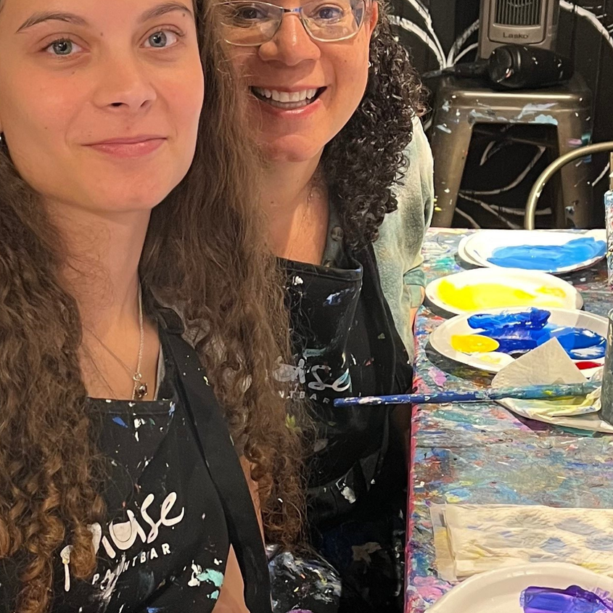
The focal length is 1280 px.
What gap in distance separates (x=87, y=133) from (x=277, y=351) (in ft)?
1.36

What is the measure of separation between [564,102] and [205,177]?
2.87m

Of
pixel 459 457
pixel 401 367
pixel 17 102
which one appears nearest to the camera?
pixel 17 102

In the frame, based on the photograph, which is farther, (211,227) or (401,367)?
(401,367)

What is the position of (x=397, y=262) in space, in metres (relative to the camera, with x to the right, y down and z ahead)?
(0.14, -0.07, 2.04)

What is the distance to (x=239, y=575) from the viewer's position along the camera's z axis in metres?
1.36

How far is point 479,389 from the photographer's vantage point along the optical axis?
72.3 inches

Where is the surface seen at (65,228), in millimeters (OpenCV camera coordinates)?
(-239, -77, 1266)

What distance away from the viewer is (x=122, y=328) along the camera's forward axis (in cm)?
131

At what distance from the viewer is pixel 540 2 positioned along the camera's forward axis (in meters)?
4.13

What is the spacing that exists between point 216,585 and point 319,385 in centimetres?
55

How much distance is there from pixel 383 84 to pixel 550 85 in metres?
2.26

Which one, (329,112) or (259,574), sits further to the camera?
(329,112)

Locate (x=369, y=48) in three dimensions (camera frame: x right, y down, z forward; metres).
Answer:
(0.10, -0.39, 1.99)

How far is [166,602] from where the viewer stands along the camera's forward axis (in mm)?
1237

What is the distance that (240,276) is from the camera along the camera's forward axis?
4.68ft

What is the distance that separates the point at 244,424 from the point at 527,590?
0.36 meters

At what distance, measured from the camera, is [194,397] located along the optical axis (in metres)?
1.31

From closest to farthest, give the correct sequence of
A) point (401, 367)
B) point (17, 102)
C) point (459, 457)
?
point (17, 102), point (459, 457), point (401, 367)

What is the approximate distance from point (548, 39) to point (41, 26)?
3179 millimetres

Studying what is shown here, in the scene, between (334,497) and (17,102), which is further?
(334,497)

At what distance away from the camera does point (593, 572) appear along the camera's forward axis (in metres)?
1.29

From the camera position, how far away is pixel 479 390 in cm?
183
